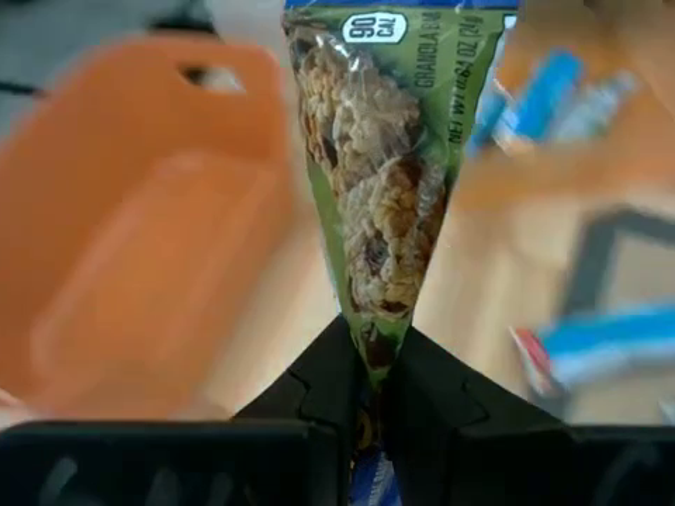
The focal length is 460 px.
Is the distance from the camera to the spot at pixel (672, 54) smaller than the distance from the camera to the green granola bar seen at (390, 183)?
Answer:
no
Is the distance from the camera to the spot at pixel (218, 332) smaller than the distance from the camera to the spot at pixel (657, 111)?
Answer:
yes
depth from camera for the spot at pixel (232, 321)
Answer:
roughly 33.4 centimetres
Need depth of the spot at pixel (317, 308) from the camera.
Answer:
roughly 33.9 centimetres
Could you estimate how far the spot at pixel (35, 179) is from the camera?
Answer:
roughly 34.2 centimetres
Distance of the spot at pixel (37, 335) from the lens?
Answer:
roughly 35.3 centimetres
